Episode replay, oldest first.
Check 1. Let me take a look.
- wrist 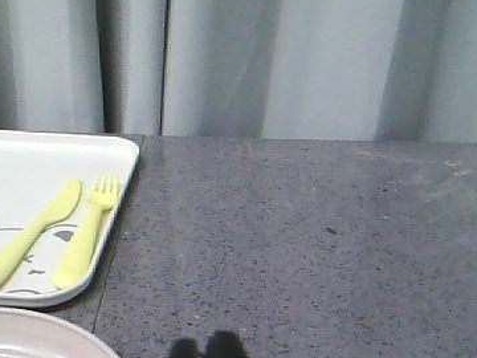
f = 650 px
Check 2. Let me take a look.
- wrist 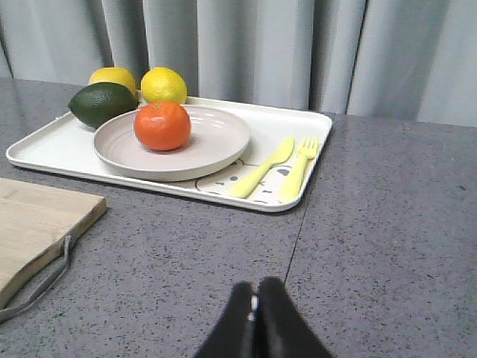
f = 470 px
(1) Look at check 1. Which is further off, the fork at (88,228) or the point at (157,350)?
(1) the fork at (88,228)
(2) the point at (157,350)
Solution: 1
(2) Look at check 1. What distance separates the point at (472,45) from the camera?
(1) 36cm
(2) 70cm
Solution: 2
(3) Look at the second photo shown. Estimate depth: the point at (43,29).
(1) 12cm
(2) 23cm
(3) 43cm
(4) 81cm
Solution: 4
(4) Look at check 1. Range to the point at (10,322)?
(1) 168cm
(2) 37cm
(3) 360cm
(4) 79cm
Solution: 2
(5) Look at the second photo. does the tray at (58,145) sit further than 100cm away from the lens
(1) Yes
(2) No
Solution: 2
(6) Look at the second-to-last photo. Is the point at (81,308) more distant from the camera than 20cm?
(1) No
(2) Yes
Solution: 2
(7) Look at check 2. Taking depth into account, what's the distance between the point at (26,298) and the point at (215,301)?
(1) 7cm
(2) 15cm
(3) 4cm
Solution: 2
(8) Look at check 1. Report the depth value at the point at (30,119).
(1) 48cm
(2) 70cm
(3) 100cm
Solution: 2
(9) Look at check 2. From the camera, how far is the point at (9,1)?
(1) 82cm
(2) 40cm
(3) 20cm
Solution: 1
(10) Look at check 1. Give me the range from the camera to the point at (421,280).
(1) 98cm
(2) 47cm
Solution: 2
